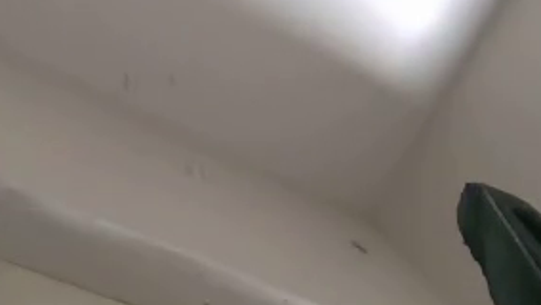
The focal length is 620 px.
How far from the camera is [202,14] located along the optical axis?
0.261 m

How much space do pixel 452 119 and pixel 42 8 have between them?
0.587 ft

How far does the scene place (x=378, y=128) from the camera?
30.0cm

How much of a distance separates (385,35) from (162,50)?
98 mm

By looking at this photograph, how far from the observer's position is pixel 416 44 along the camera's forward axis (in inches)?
11.51

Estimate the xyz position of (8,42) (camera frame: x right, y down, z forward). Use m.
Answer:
(-0.105, -0.044, 0.242)

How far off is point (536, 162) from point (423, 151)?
0.198ft

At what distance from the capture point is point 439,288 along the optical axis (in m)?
0.241

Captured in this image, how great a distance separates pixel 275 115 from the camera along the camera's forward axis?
0.936 feet

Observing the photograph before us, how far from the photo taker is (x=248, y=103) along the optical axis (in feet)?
0.918

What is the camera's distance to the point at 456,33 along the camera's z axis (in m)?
0.295

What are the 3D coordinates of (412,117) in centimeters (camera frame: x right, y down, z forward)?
(6.4, -1.5, 30.1)

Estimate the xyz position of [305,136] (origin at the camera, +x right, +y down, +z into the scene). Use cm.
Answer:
(1.5, -0.7, 29.2)

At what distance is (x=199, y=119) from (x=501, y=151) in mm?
123

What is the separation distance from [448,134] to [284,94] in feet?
0.239

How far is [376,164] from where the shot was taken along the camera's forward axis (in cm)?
30.4

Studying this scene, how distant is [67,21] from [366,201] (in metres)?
0.159

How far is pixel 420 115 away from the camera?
30.2 centimetres
